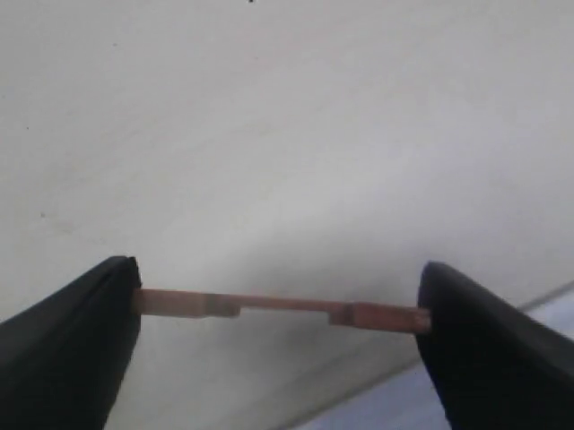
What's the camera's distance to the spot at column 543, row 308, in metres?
0.167 m.
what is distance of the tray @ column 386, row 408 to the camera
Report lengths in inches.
6.8 in.
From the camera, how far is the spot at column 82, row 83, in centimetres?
22.4 cm.
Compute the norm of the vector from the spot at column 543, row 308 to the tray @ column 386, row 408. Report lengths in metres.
0.070 m.
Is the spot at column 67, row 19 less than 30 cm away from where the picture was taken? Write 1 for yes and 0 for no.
1
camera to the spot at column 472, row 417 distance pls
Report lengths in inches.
3.6 in.
